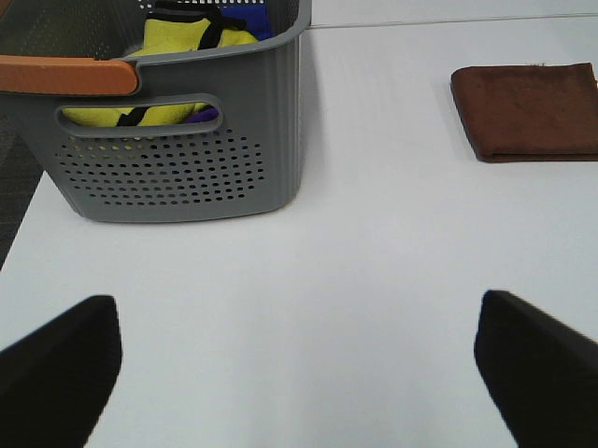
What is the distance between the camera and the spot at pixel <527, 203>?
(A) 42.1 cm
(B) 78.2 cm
A
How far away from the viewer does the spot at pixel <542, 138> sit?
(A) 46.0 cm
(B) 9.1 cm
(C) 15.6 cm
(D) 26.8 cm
A
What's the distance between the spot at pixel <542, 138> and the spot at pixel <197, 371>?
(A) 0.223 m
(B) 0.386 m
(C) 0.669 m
B
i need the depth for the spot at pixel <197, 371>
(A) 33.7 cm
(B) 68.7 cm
A
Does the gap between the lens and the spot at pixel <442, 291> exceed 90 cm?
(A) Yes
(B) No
B
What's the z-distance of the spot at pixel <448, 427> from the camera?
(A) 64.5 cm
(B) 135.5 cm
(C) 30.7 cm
C
